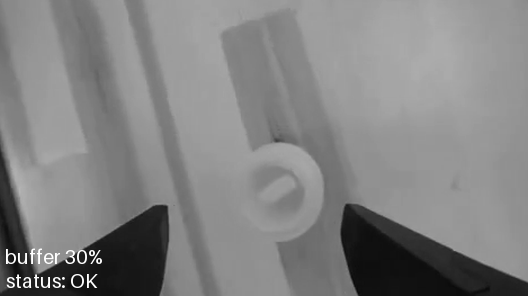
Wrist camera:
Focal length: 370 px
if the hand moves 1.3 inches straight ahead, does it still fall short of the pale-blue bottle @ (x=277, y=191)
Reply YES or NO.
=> NO.
